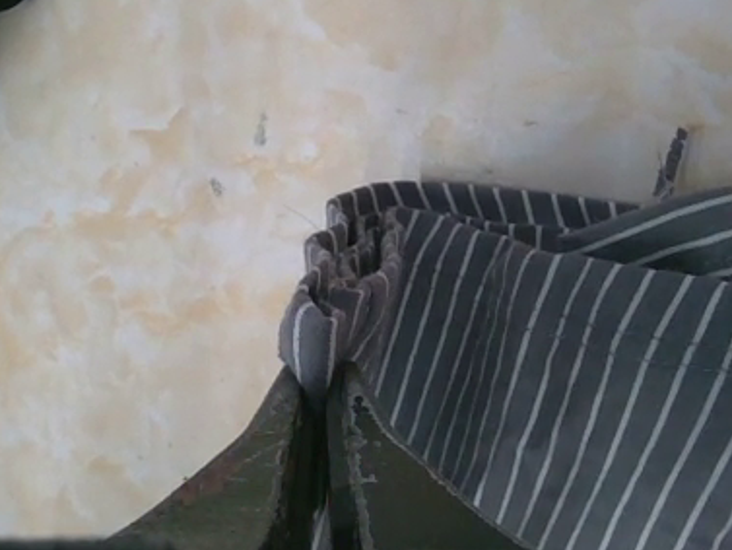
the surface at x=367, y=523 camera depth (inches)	3.1
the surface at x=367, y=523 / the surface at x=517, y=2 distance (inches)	5.8
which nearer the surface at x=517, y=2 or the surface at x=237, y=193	surface at x=517, y=2
